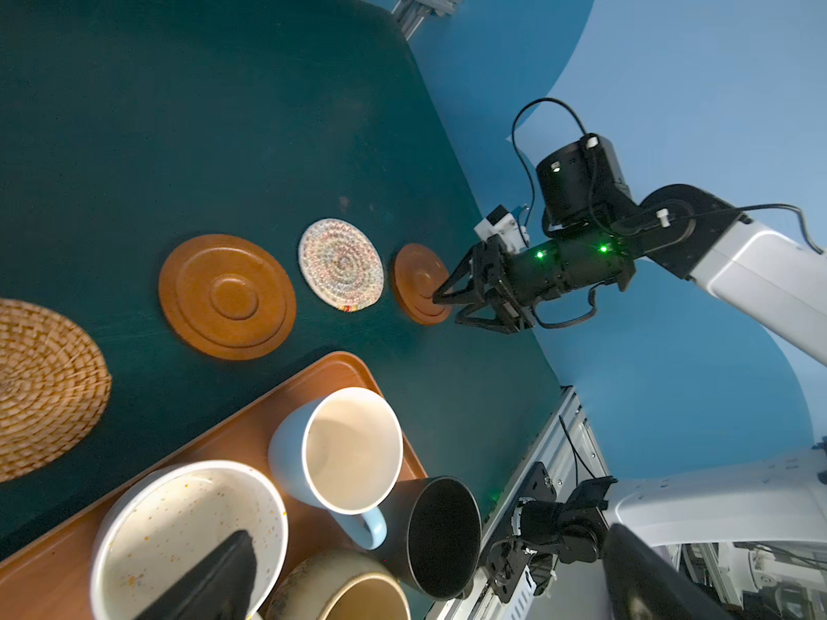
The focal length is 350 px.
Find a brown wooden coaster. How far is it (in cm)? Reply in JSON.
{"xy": [227, 291], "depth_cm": 30.5}
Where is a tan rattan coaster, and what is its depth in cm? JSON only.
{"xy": [24, 373], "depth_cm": 21.6}
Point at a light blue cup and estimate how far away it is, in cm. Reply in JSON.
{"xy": [337, 448], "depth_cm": 32.0}
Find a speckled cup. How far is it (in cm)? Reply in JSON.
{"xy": [192, 502], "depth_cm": 25.5}
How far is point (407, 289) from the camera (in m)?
0.452
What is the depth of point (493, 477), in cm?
50.0
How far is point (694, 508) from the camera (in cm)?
34.2
